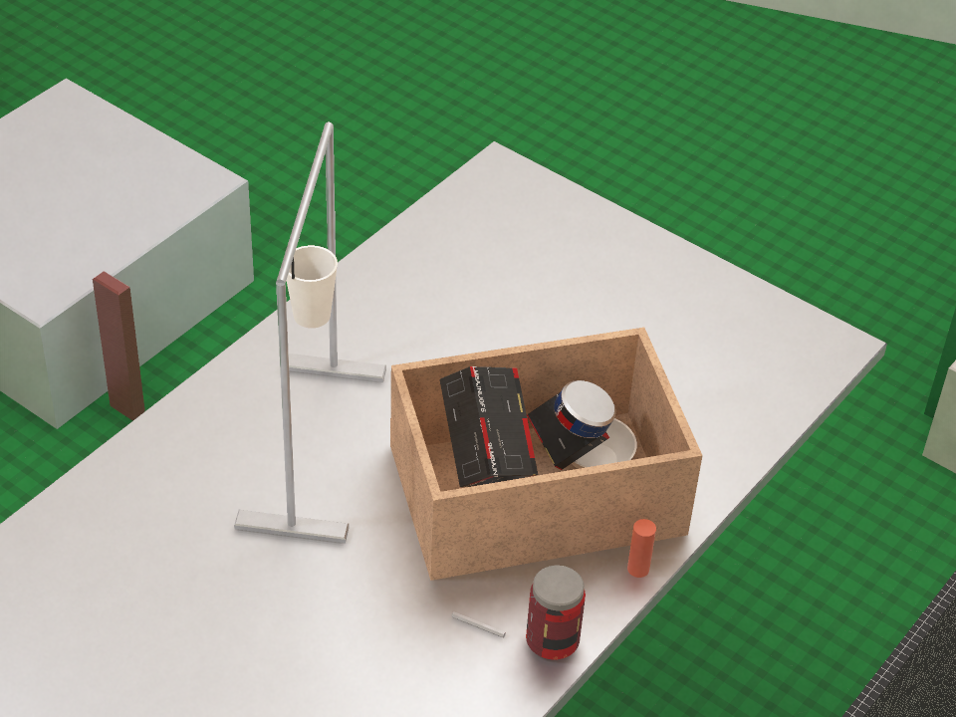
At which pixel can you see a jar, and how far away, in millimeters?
(556, 612), 2484 millimeters

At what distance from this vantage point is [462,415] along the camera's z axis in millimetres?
2596

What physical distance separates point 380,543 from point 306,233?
72.87 inches

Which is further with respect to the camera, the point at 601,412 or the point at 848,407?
the point at 848,407

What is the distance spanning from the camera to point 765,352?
299.9 centimetres

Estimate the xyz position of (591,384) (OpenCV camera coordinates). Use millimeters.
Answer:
(162, 38, 2724)

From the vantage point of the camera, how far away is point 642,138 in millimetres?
4741

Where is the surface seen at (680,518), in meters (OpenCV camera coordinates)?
(0.288, 0.227, 2.691)

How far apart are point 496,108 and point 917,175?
1.062 meters

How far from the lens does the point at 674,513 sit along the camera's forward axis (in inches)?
105.51

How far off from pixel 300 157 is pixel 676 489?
221.9cm

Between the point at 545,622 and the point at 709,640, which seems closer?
the point at 545,622

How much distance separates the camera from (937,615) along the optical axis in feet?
7.909

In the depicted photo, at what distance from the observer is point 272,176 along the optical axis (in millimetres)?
4579

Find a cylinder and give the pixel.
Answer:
(641, 548)

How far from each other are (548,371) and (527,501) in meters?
0.267

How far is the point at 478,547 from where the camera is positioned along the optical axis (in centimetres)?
262.2

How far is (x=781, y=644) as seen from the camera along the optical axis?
3.643m

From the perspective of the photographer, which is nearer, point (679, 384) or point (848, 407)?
point (679, 384)
